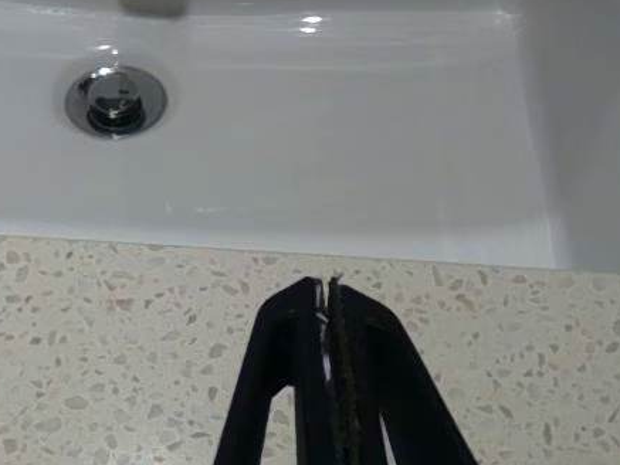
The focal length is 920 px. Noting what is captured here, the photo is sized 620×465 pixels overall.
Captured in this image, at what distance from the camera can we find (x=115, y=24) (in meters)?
0.468

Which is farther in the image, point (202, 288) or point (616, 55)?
point (616, 55)

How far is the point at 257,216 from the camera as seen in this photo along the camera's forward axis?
0.391m

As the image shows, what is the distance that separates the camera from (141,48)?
1.505 ft

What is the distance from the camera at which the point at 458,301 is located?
0.818 ft

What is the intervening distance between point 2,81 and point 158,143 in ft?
0.281

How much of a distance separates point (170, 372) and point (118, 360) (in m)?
0.013

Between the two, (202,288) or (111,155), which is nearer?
(202,288)

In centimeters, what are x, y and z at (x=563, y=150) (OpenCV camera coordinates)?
(10.5, -3.3, 39.6)

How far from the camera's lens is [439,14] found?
47.8 cm

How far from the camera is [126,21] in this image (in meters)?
0.469

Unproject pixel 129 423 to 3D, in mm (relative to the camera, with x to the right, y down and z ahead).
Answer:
(-42, 44, 208)

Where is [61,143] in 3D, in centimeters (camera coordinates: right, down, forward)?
(-11.2, -3.9, 41.3)

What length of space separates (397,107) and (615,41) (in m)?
0.105

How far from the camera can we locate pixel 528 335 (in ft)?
0.798

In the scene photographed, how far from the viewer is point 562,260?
37.5 cm

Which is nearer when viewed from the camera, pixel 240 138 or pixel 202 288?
pixel 202 288

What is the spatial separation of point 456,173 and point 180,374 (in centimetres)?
22.4

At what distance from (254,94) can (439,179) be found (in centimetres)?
9.8

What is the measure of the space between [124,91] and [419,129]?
139 mm

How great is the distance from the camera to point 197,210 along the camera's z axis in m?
0.392
